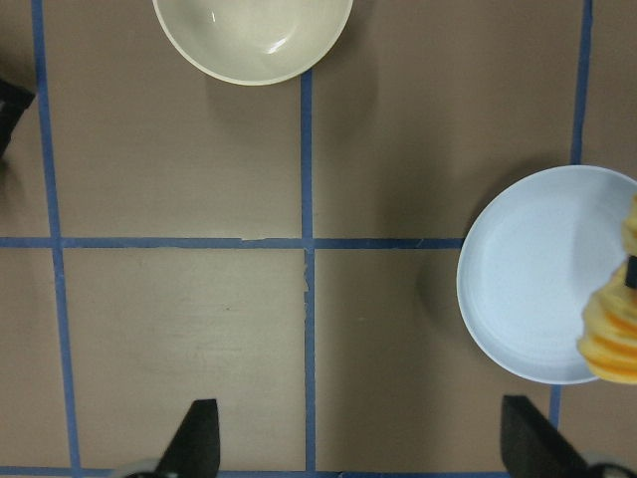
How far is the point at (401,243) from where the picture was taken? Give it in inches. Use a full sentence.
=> The point at (401,243) sits 17.3 in from the camera.
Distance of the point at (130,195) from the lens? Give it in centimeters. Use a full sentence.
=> The camera sees the point at (130,195) at a depth of 43.5 cm.
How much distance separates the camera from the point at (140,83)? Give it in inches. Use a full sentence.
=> In this image, the depth of the point at (140,83) is roughly 16.4 in.
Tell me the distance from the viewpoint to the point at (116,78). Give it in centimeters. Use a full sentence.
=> From where the picture was taken, the point at (116,78) is about 41.6 cm away.
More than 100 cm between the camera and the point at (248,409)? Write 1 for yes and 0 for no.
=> 0
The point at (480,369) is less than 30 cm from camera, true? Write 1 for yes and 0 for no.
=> 0
